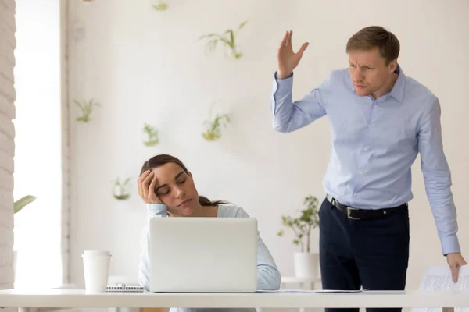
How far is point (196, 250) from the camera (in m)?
2.47
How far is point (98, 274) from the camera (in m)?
2.62
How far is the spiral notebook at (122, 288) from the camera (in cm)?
265.9
